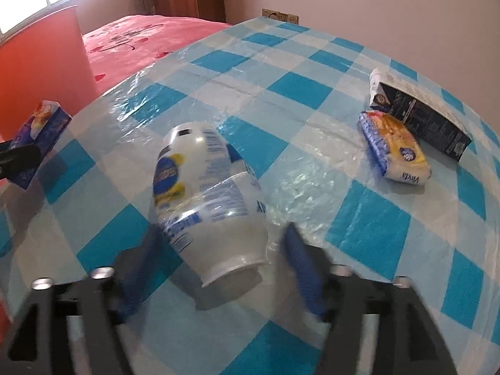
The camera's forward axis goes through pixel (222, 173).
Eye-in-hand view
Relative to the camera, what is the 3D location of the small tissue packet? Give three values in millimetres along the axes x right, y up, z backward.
(134, 17, -140)
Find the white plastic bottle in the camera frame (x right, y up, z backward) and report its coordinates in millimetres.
(-7, -13, -102)
